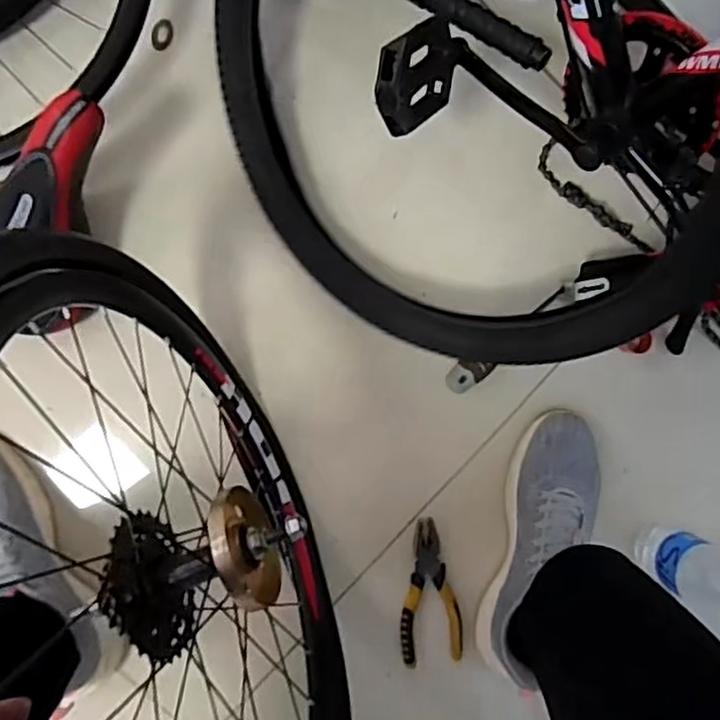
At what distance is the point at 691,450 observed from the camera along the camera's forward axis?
28.98 inches

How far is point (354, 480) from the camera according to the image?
0.77m

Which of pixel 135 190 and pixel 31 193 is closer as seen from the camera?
pixel 31 193

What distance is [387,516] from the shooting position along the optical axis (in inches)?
30.21

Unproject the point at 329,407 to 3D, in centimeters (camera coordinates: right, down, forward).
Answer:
(-2.9, 5.0, 75.0)

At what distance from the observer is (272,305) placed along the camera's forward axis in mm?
741

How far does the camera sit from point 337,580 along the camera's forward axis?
777mm

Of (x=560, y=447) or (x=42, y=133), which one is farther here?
(x=560, y=447)

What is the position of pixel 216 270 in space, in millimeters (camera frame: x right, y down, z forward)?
(-153, -100, 750)

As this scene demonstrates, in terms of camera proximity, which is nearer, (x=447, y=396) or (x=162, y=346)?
(x=162, y=346)

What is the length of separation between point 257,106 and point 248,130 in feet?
0.08

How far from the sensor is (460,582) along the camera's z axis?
30.35 inches

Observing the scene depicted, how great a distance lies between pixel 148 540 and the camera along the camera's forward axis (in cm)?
53.3

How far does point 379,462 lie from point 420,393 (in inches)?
3.54

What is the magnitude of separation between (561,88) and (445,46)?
0.20 metres

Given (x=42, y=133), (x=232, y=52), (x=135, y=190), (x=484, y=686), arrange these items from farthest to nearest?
1. (x=484, y=686)
2. (x=135, y=190)
3. (x=232, y=52)
4. (x=42, y=133)

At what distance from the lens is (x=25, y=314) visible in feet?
1.44

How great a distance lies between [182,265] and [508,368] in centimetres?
37.4

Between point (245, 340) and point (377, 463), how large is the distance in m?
0.20

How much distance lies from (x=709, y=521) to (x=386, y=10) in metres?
0.68

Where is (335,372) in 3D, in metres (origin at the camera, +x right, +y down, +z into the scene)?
(-0.022, 0.011, 0.740)

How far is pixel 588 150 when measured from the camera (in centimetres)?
56.3

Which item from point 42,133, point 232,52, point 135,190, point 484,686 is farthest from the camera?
point 484,686
